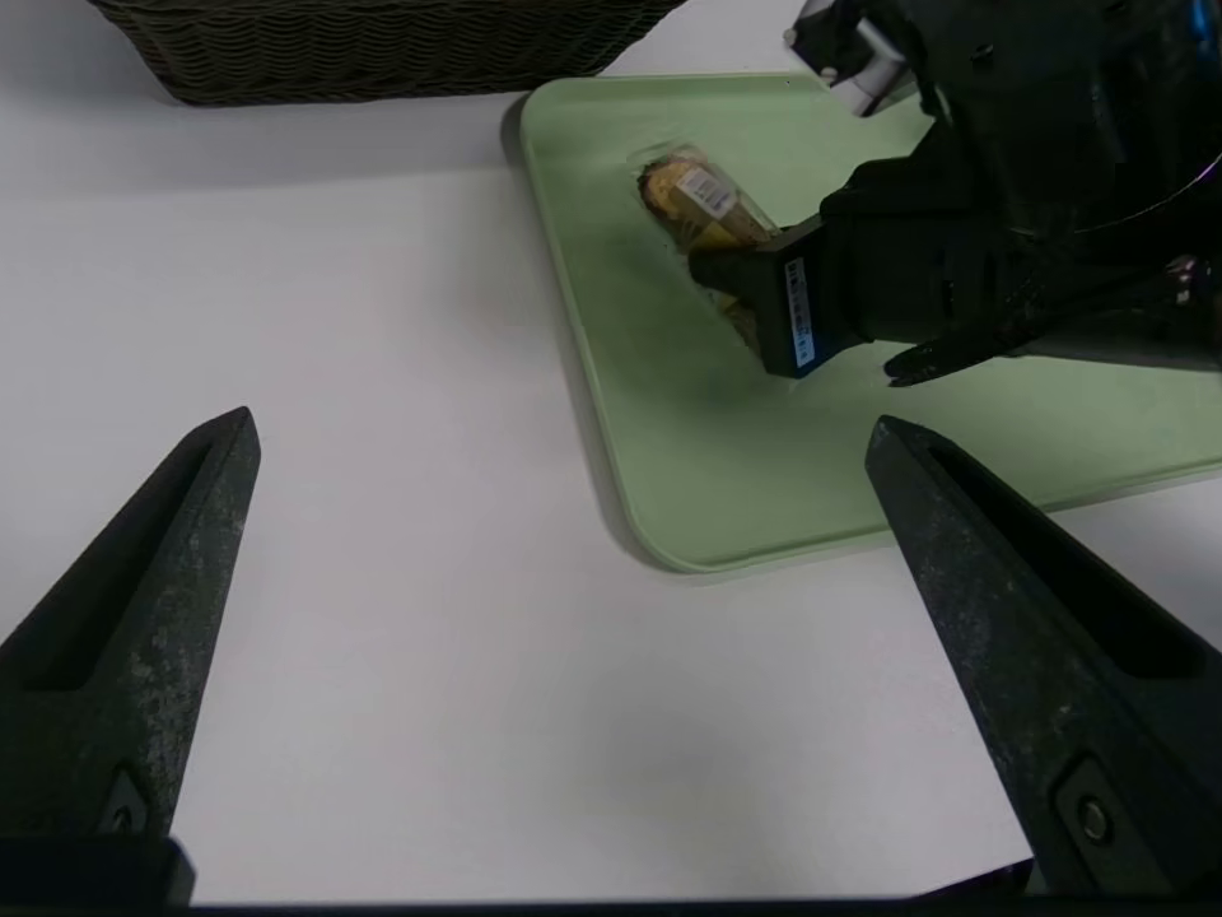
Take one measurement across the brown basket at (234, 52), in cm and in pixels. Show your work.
True size ≈ 22.8 cm
Edges: (140, 52), (620, 52)
Apparent size = 620 − 140 = 480 px
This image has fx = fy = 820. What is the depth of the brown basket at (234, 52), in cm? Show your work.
Depth = focal length × true size ÷ apparent size = 820 × 22.8 ÷ 480 = 39.0 cm
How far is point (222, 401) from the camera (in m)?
0.348
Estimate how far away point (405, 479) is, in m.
0.351
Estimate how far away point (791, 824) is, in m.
0.328
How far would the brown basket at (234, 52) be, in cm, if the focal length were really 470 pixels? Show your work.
Depth = focal length × true size ÷ apparent size = 470 × 22.8 ÷ 480 = 22.3 cm
